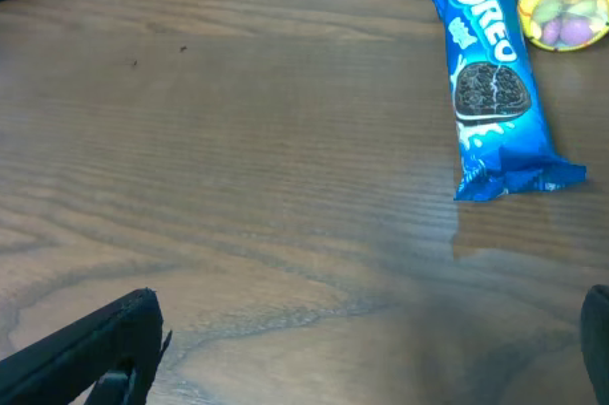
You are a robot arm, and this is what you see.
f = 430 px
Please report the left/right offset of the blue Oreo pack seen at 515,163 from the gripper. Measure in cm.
Estimate: 6.8 cm to the right.
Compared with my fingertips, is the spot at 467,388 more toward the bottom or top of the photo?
The spot at 467,388 is nearer the bottom of the photo than the fingertips.
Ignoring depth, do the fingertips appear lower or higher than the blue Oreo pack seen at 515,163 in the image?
The fingertips are lower in the image.
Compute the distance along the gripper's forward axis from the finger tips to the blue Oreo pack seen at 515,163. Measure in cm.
10.8 cm more.
